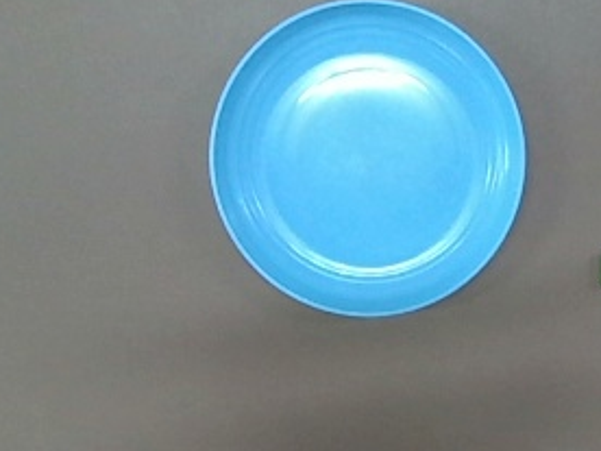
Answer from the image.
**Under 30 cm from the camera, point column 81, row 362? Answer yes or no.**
no

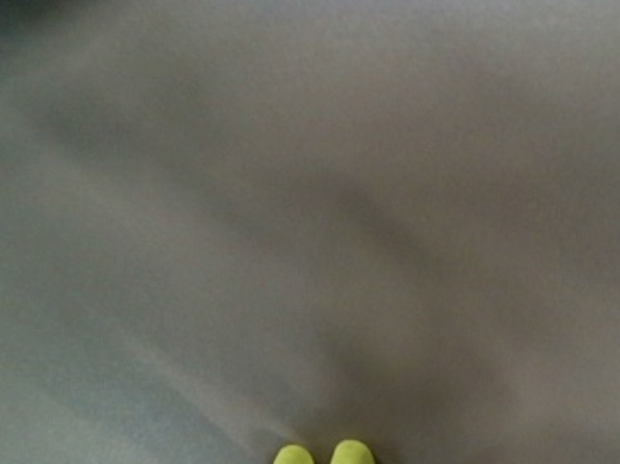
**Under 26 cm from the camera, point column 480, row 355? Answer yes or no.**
yes

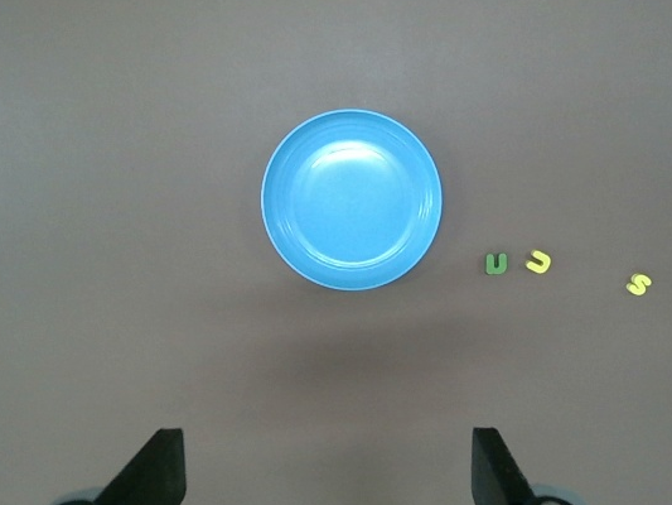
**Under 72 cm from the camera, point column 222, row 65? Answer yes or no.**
yes

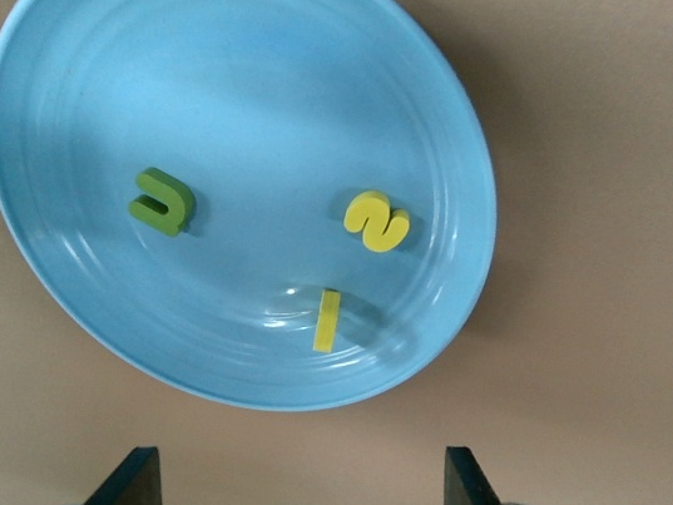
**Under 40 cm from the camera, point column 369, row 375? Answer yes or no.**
yes

